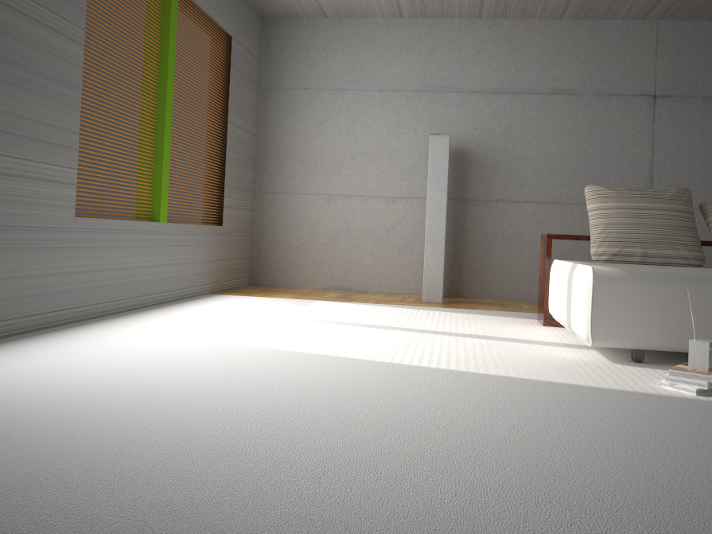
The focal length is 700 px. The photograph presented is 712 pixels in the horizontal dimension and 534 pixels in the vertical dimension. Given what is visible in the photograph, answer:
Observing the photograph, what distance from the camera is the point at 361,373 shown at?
3.26m

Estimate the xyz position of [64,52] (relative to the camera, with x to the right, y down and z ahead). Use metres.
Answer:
(-1.73, -1.27, 4.13)

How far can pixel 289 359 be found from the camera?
355 centimetres

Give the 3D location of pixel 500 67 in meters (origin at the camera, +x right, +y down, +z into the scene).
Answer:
(1.63, -2.24, 7.75)

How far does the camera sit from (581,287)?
402cm

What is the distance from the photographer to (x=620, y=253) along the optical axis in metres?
5.03

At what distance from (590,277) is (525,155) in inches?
163

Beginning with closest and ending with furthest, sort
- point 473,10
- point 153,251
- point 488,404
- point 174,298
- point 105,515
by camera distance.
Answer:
point 105,515
point 488,404
point 153,251
point 174,298
point 473,10

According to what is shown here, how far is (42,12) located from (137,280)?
6.86 feet

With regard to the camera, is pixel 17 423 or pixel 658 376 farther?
pixel 658 376

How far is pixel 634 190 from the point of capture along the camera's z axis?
5282 mm

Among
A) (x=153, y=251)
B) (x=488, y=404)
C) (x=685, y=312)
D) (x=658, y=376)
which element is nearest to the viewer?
(x=488, y=404)

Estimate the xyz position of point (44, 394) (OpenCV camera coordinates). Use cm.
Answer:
(-114, 46, 261)

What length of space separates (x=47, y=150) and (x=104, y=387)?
190cm

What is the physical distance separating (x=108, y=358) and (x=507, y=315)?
3.72m

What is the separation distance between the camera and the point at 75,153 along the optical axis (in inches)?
171

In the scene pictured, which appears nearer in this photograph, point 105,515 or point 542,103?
point 105,515

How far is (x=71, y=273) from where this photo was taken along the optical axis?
4.40 meters

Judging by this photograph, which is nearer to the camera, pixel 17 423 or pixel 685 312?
pixel 17 423

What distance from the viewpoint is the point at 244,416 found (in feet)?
7.96

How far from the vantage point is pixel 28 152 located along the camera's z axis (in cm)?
386

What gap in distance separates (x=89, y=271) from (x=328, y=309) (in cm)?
202

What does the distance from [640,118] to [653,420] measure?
5.77 m
